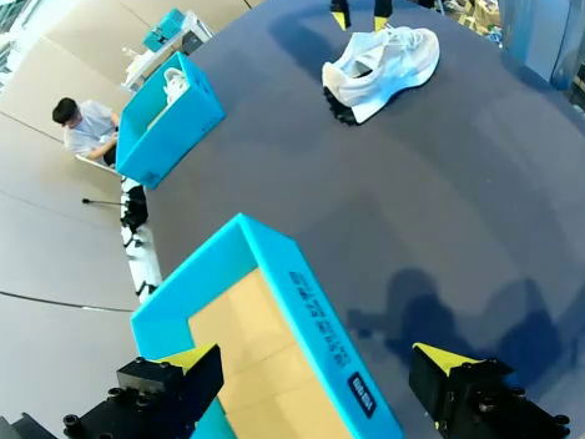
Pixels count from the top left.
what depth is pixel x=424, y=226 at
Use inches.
13.9 inches
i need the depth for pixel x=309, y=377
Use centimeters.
35.1 centimeters
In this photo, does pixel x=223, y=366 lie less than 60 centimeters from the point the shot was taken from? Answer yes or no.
yes
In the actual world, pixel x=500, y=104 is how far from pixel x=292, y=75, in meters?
0.472 meters
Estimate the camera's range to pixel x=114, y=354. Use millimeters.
1126 millimeters
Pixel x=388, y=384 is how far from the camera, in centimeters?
30.2 centimeters
